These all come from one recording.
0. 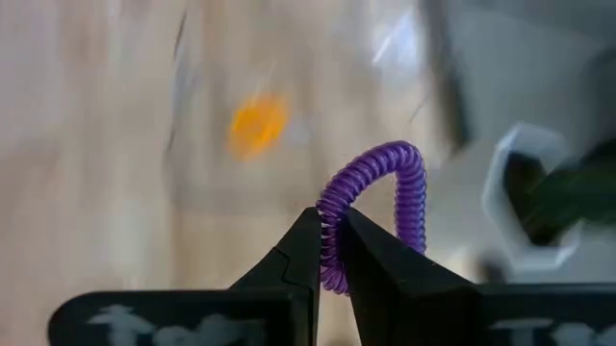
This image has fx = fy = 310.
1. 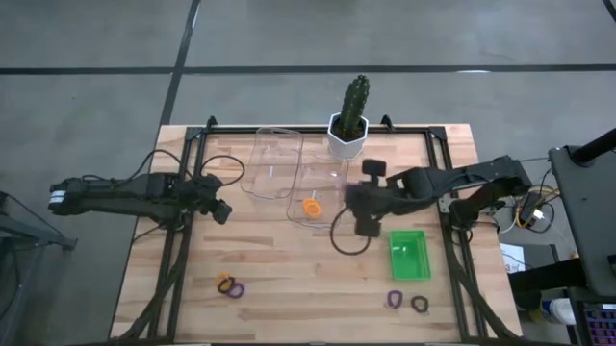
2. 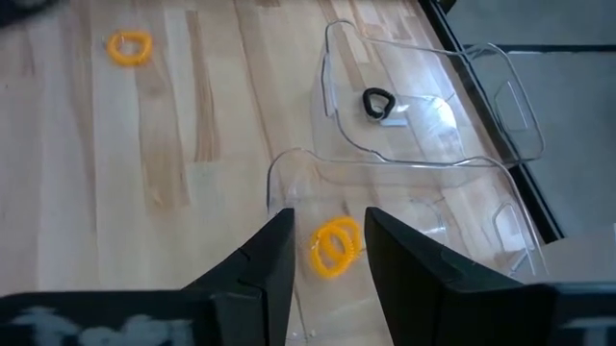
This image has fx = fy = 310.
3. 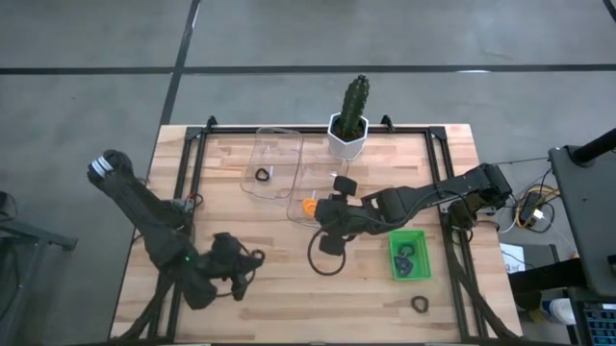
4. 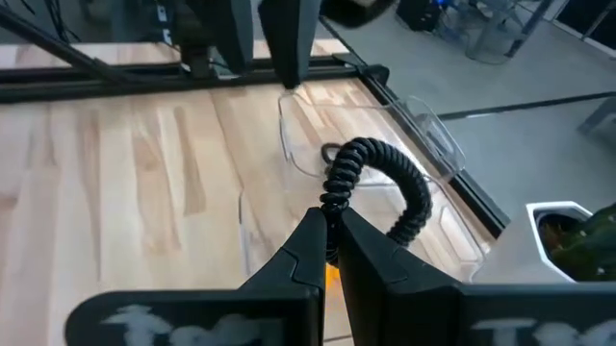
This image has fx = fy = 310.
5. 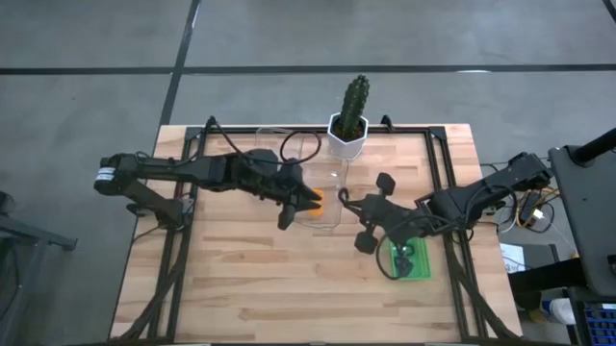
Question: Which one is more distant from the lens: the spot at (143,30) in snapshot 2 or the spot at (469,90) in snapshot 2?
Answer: The spot at (469,90) in snapshot 2 lies farther out.

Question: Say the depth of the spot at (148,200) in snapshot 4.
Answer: Depth: 0.43 m.

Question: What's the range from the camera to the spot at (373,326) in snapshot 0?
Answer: The spot at (373,326) in snapshot 0 sits about 0.08 m away.

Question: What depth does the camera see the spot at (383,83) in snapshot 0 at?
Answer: That's 0.43 m.

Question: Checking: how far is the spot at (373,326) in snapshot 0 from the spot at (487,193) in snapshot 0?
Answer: Straight line: 0.30 m.

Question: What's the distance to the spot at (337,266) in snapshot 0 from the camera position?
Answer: The camera is 0.10 m from the spot at (337,266) in snapshot 0.

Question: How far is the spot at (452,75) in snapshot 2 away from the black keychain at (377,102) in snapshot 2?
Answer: I'd say 0.17 m.

